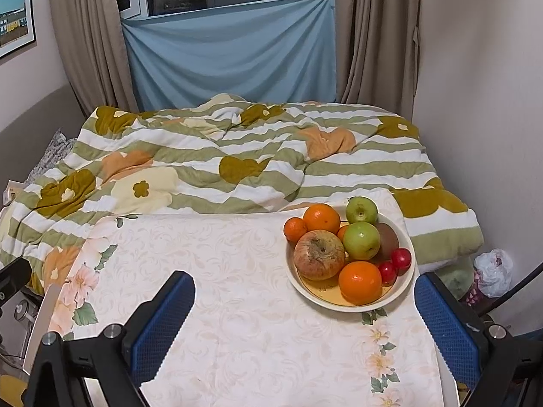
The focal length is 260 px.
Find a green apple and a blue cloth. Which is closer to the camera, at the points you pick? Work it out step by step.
Green apple: at (362, 237), depth: about 35.0 cm
Blue cloth: at (272, 52), depth: about 136.6 cm
Compare the depths: 35.0 < 136.6
Closer: green apple
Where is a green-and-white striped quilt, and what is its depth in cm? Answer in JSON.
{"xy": [108, 179], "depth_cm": 85.6}
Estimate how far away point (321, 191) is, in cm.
81.9
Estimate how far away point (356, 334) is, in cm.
31.5
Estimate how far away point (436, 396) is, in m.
0.232
